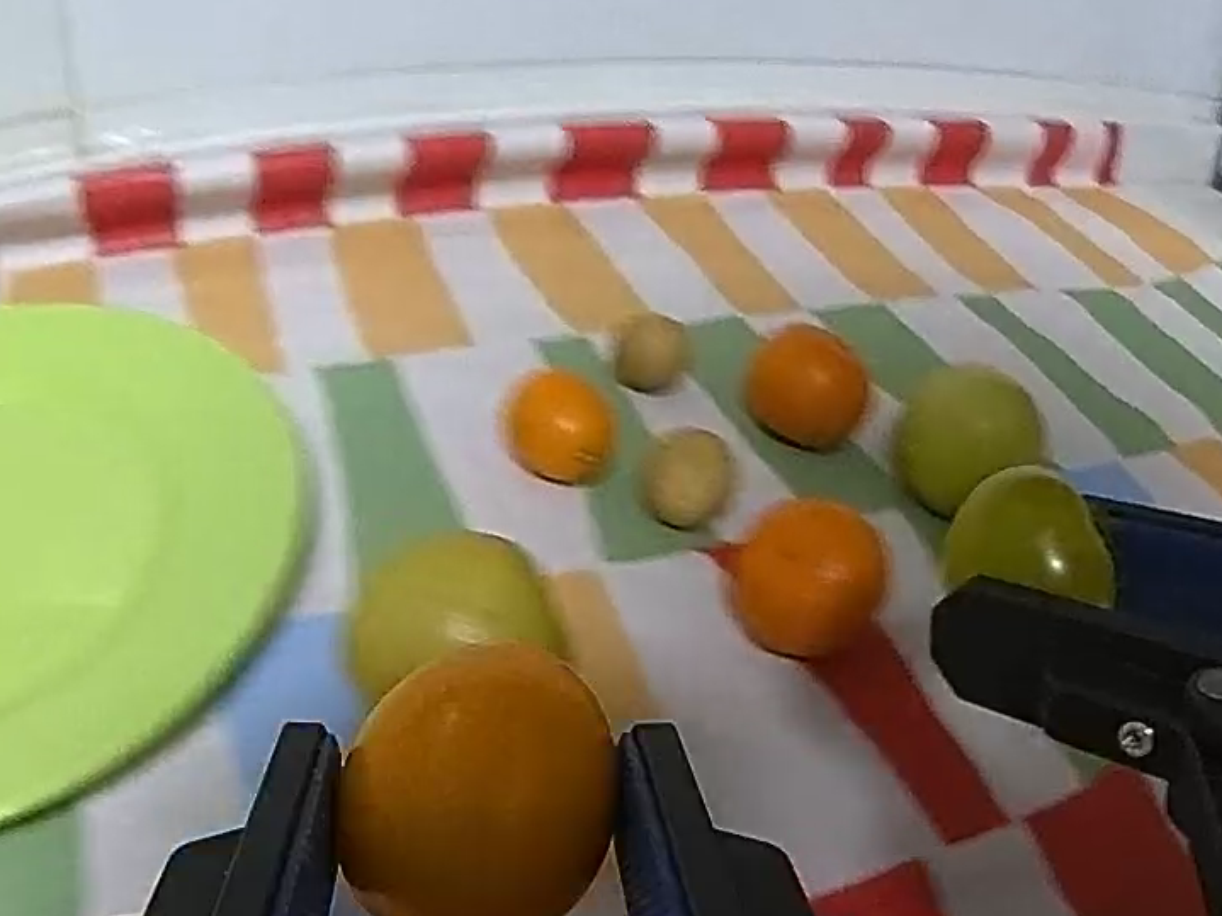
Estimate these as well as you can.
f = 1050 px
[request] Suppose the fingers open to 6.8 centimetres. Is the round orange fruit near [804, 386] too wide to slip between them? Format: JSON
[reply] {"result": false}
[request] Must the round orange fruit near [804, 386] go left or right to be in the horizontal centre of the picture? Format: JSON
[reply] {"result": "left"}
